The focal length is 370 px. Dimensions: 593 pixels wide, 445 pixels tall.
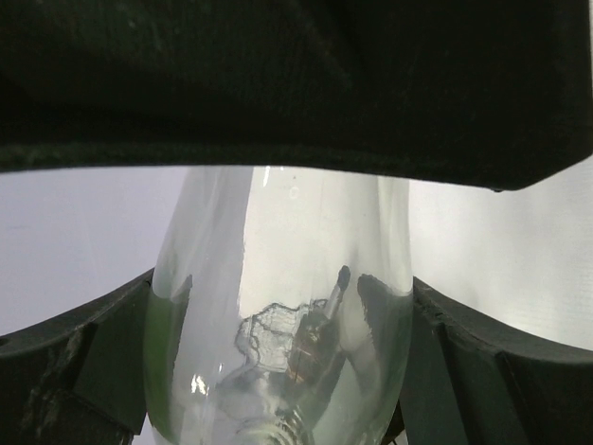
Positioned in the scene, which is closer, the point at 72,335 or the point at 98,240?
the point at 72,335

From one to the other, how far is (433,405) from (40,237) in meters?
0.634

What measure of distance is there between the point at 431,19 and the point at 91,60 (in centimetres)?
3.7

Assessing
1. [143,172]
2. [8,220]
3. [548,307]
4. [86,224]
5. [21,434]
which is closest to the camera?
[21,434]

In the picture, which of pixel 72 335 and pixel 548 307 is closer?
pixel 72 335

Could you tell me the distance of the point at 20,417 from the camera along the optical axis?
0.065m

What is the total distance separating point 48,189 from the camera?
0.569 m

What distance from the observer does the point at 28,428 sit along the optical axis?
0.068m

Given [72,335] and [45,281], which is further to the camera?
[45,281]

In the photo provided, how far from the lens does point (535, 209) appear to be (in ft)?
0.936

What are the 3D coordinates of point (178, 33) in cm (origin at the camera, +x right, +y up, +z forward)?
(-1.2, 2.0, 3.8)

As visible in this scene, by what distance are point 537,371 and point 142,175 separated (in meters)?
0.683

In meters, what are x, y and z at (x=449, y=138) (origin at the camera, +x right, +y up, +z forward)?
(0.021, 0.012, 0.051)

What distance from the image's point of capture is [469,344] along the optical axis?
0.073 m

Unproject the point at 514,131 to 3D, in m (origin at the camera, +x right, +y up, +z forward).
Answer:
(0.030, 0.013, 0.051)

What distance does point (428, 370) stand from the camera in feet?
0.313

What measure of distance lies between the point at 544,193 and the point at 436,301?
0.771 ft

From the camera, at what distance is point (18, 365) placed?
6.5cm

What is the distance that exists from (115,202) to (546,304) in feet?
2.014

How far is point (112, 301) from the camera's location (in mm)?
105

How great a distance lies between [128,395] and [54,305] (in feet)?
1.876

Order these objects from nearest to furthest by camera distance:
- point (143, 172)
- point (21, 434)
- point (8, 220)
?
point (21, 434) < point (8, 220) < point (143, 172)

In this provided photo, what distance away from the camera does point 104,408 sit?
0.093 meters
